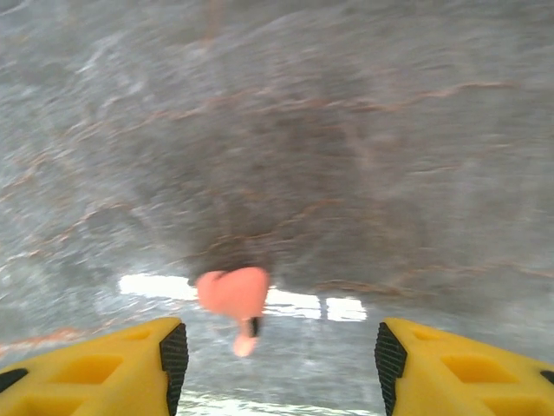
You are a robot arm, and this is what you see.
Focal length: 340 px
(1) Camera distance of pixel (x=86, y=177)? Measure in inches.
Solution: 4.2
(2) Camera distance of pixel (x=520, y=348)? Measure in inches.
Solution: 4.1
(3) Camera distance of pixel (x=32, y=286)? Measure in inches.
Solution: 4.7
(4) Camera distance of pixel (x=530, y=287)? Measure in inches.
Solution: 3.9
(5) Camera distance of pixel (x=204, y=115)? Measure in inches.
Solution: 3.8
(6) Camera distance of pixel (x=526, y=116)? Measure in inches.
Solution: 3.5
